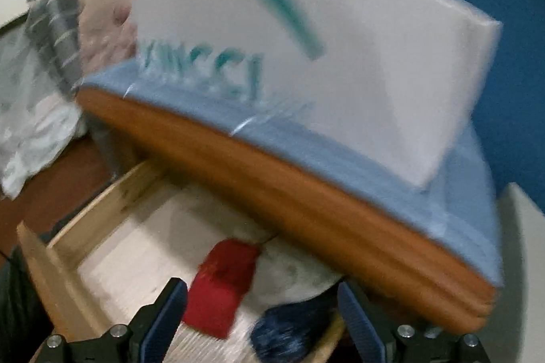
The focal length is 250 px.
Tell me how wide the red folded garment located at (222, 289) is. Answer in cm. It's about 6.3 cm across.
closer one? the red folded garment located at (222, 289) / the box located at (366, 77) The box sits closer.
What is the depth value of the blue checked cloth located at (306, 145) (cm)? About 12.9 cm.
